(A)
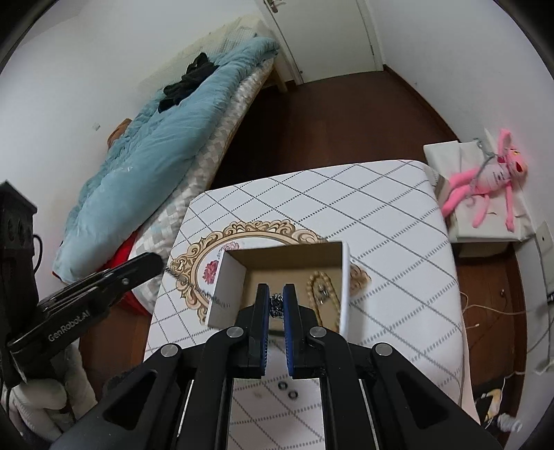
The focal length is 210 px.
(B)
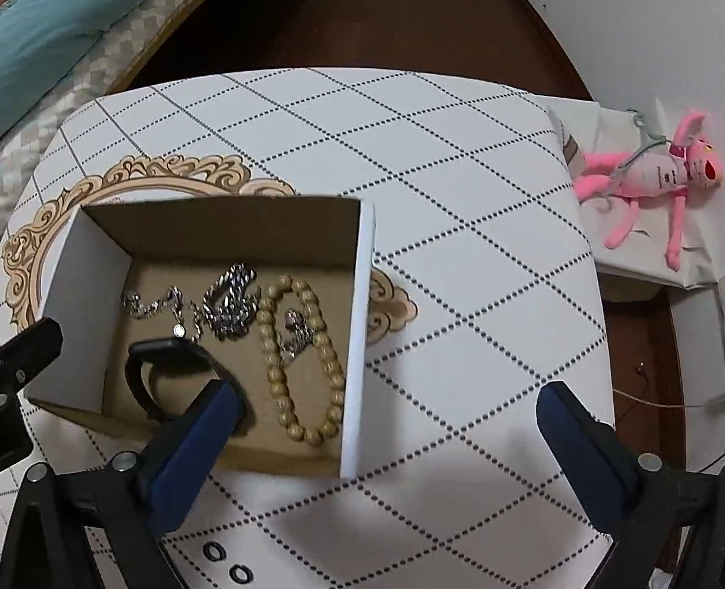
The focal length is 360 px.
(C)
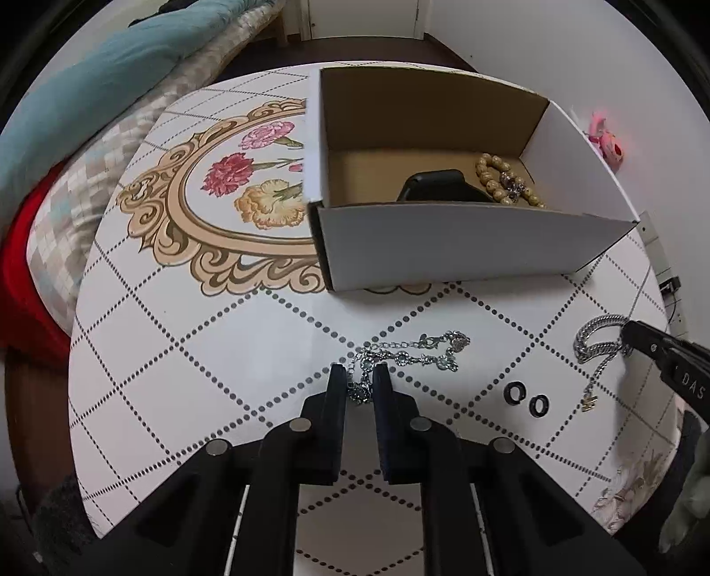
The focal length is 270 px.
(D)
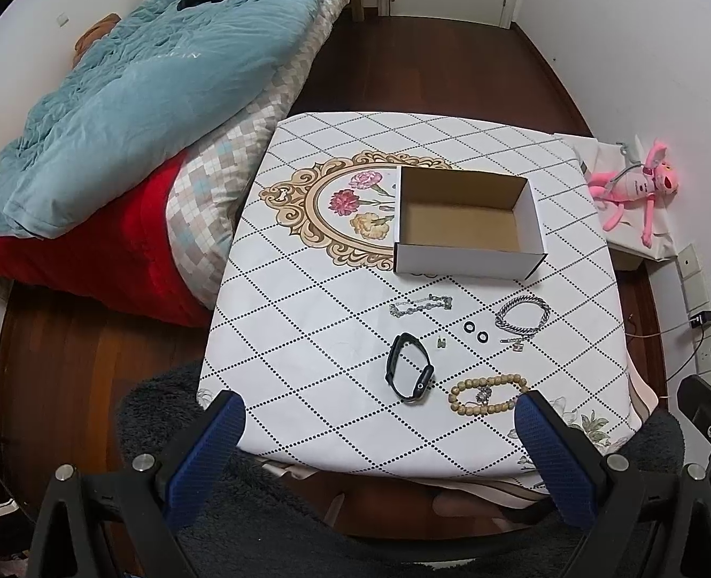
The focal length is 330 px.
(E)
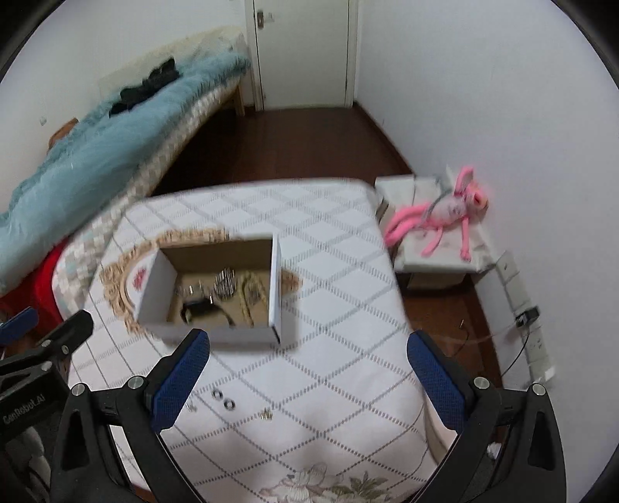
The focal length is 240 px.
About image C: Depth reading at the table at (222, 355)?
13.4 centimeters

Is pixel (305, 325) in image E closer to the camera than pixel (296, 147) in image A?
yep

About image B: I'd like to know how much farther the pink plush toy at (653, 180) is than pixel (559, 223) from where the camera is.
25.7 centimeters

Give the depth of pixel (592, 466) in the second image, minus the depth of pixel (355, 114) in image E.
-180.3 centimeters

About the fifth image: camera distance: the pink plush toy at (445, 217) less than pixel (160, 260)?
nope

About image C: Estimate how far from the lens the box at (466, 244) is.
10.8 centimeters

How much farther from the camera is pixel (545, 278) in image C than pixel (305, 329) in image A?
7.1 centimeters

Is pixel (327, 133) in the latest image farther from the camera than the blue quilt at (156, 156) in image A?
yep

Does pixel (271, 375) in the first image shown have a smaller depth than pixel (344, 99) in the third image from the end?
nope

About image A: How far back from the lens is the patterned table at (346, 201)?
36.5 centimeters

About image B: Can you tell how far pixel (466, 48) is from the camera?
104.2 centimeters

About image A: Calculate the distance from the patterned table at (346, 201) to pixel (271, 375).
31.4 centimeters

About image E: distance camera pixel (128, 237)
41.2 centimeters

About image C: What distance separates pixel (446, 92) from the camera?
13.8 centimeters

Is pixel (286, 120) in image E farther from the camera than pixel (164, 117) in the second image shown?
yep

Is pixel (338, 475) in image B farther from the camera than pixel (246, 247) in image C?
nope

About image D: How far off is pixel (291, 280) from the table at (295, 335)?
7.4 centimeters

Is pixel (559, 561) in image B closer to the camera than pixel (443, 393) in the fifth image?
nope

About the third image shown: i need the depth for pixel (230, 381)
12.9 centimeters

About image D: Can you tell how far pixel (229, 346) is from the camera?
39.4 centimeters

